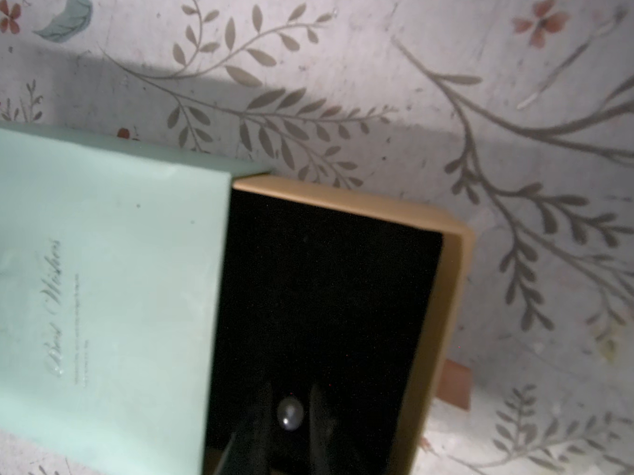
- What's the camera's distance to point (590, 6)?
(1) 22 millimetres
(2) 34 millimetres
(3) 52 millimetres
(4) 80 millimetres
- (4)
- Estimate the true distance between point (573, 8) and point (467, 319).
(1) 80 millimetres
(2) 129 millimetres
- (1)
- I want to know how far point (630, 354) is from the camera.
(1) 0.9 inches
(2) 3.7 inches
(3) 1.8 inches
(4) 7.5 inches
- (2)
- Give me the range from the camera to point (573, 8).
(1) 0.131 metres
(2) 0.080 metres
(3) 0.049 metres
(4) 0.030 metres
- (2)
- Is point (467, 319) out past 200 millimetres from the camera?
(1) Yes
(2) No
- (2)
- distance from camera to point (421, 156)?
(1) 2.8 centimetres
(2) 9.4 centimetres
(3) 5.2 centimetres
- (2)
